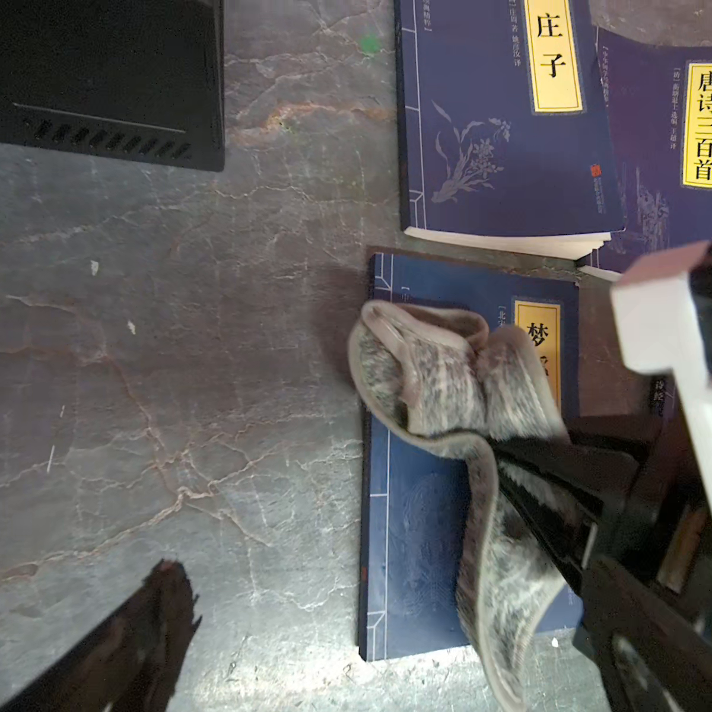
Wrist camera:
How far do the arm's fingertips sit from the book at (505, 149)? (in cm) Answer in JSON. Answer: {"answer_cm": 23.3}
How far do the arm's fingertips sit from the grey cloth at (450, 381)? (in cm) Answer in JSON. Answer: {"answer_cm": 10.3}
